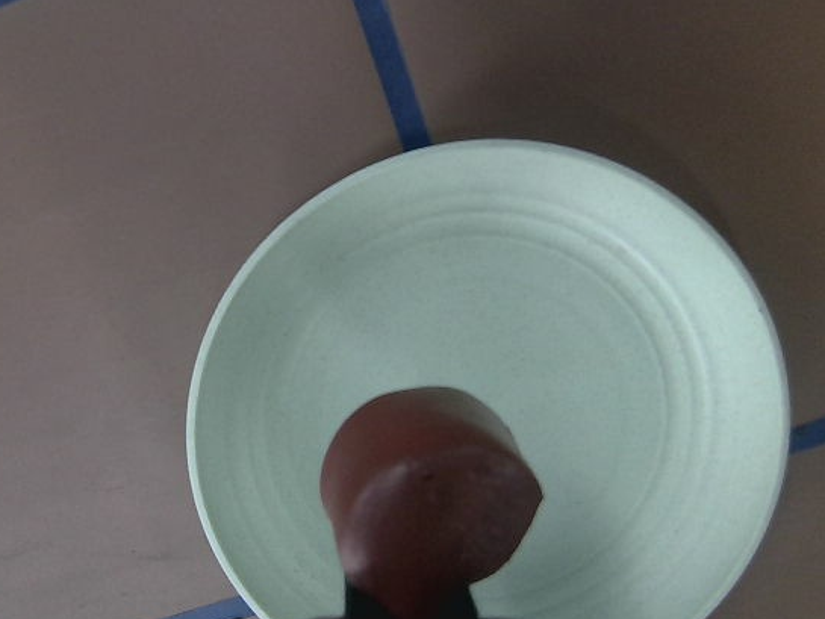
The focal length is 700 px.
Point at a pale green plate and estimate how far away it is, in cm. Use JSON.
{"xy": [529, 276], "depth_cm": 24.3}
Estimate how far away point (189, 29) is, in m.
0.233
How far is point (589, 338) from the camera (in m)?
0.247
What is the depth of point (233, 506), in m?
0.248
